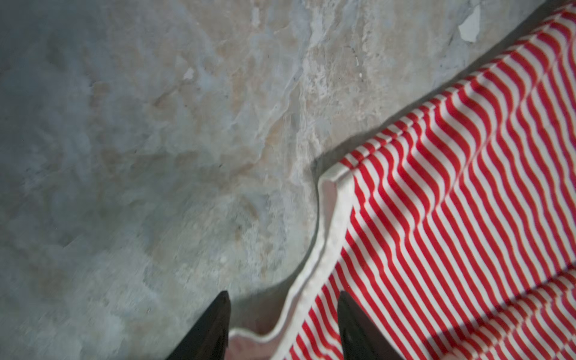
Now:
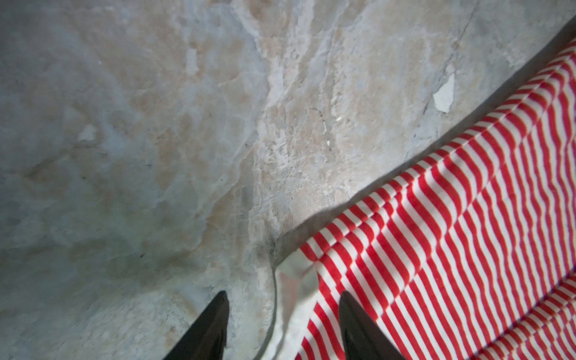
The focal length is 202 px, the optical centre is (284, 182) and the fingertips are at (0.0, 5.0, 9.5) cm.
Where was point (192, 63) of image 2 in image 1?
[256, 18]
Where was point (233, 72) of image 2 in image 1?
[284, 22]
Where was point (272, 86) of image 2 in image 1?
[314, 30]
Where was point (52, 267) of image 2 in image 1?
[165, 170]
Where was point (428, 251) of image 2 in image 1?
[457, 167]
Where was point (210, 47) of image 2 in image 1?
[268, 5]
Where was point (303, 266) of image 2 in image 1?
[341, 172]
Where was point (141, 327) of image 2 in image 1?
[219, 222]
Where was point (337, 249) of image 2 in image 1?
[370, 159]
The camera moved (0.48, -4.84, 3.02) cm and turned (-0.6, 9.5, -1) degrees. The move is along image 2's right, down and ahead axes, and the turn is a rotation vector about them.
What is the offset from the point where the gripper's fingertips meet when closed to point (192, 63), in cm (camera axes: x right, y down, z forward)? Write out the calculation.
Match in image 1: (256, 18)
Lens distortion: small, but non-square pixels can throw off triangulation
Depth by eye ≈ 9.1 cm
Right of the camera ≈ -4.2 cm
Down from the camera ≈ -5.1 cm
Offset = (right, down, depth) - fingertips = (-4.2, -5.1, 9.1) - (0.0, 5.0, 9.5) = (-4.2, -10.1, -0.4) cm
Is that point where the fingertips would close? no
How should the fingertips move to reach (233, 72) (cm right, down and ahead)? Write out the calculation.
Match in image 1: (284, 22)
Lens distortion: small, but non-square pixels can throw off triangulation
Depth by eye ≈ 9.5 cm
Right of the camera ≈ -2.4 cm
Down from the camera ≈ -4.9 cm
Offset = (right, down, depth) - fingertips = (-2.4, -4.9, 9.5) - (0.0, 5.0, 9.5) = (-2.4, -9.9, 0.0) cm
Is that point where the fingertips would close? no
